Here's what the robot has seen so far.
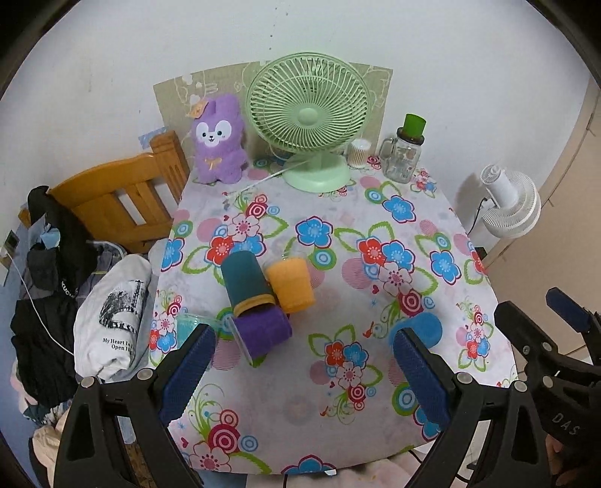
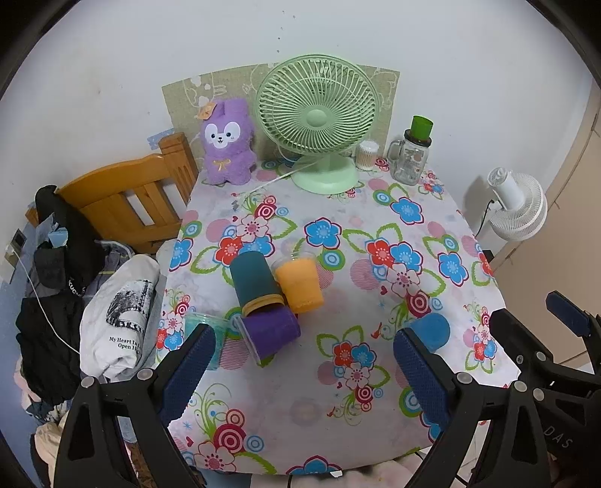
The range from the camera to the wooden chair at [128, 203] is sixty-three centimetres.
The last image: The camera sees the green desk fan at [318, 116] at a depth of thirty-three centimetres.
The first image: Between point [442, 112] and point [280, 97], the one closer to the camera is point [280, 97].
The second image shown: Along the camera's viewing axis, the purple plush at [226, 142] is forty-seven centimetres out.
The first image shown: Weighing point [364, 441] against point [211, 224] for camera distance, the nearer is point [364, 441].
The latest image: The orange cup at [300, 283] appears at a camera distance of thirty-four centimetres.
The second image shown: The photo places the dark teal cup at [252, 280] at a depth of thirty-five centimetres.
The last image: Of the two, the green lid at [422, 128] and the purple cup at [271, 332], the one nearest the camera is the purple cup.
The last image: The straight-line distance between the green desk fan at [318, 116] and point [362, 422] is forty-nine centimetres.
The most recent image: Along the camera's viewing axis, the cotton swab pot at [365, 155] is fifty-five centimetres out.
